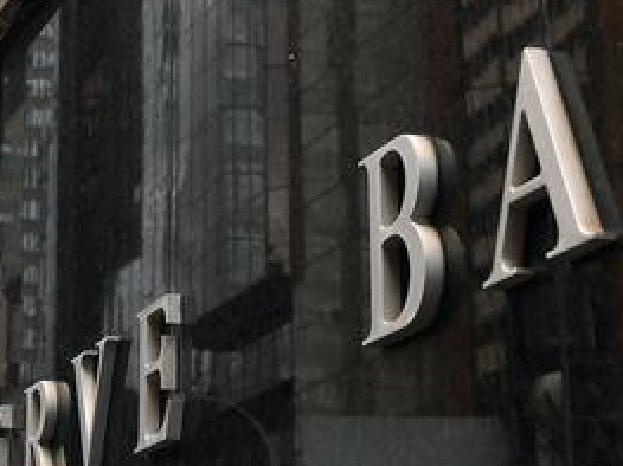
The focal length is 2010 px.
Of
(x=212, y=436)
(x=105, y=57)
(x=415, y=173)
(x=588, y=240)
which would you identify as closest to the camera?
(x=588, y=240)

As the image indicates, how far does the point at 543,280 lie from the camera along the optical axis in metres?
4.78

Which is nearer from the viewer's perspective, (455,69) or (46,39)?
(455,69)

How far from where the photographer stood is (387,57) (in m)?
5.82

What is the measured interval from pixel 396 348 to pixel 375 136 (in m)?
0.66

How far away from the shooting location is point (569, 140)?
4.64 metres

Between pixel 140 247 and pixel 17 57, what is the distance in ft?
8.46

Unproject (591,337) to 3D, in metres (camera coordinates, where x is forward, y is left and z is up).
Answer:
(4.57, -0.64, -0.24)

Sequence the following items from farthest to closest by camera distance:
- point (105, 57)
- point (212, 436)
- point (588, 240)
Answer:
point (105, 57), point (212, 436), point (588, 240)

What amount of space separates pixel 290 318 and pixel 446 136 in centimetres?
118

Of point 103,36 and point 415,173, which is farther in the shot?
point 103,36

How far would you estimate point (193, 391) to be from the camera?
7.07 metres

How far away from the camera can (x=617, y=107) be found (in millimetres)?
4505

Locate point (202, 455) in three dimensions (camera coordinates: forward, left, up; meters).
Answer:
(6.94, 0.37, -0.76)

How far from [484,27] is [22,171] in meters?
4.84

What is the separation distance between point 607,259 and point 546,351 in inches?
14.3

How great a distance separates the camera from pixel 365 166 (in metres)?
5.77

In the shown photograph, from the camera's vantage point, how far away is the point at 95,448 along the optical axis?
7878mm

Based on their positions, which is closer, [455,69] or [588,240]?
[588,240]

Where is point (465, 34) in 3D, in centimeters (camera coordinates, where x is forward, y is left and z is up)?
(537, -41, 53)

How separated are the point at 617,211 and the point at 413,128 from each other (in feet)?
4.05

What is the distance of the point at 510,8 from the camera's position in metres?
5.08

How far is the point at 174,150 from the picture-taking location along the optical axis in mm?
7611
